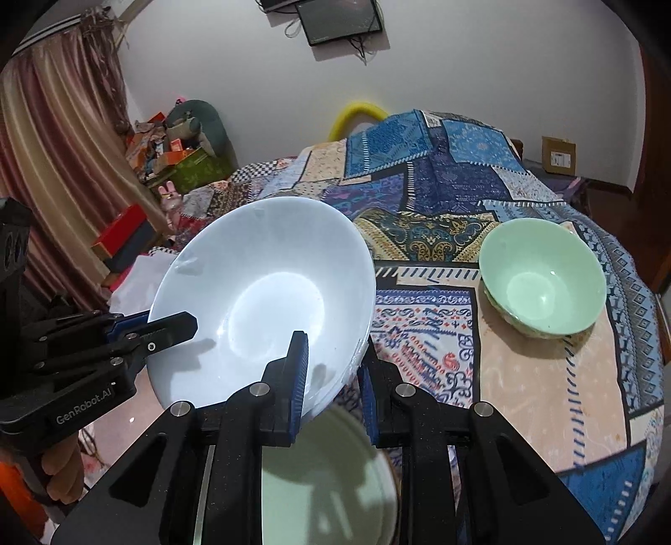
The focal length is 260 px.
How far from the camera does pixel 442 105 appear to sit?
1108mm

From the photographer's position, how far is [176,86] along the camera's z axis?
1238mm

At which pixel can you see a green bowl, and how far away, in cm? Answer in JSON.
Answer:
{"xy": [541, 281], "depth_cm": 21.7}

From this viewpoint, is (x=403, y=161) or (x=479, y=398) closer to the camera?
(x=479, y=398)

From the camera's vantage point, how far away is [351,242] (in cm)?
13.0

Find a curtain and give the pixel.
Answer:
(55, 189)

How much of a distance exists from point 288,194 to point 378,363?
0.603m

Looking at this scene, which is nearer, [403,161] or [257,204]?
[257,204]

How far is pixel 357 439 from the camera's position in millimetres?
156

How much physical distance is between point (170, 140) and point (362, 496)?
1980mm

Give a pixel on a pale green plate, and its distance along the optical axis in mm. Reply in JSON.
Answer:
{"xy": [327, 478], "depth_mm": 151}

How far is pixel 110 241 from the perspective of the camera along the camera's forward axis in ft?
2.582

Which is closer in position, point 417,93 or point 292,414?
point 292,414

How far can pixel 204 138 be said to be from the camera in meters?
1.382

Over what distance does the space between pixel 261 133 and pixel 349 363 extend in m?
1.775

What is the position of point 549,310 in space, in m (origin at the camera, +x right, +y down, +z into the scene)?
(0.228, 0.032, 0.194)

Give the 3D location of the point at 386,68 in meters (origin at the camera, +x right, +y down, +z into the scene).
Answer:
(0.313, -1.137, 1.033)

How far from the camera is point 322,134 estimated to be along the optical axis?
143.2 cm

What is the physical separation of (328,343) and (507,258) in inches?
8.73

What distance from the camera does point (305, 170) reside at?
0.757 metres

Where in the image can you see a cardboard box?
(558, 155)
